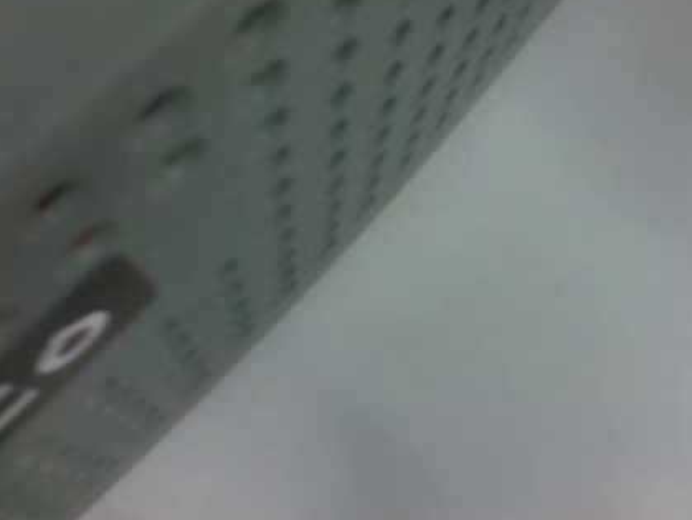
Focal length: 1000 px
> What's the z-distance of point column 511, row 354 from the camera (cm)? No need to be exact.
21
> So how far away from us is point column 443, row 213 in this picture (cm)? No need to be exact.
22
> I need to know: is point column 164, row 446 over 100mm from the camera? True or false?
True.
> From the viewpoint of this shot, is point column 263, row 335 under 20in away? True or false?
True.
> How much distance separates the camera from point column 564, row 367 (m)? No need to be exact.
0.21
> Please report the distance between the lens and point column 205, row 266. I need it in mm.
123
